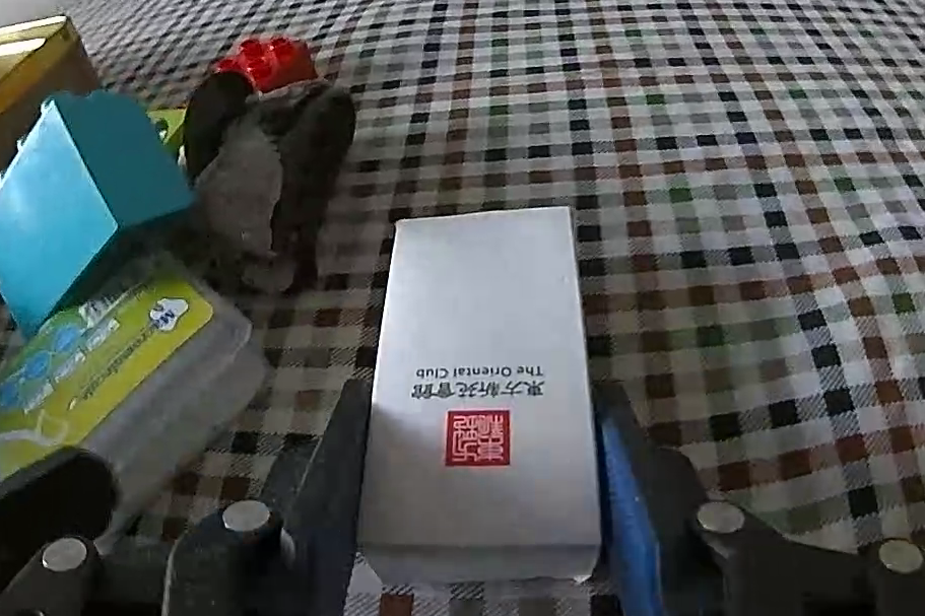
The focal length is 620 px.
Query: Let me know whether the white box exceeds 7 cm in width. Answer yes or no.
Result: No
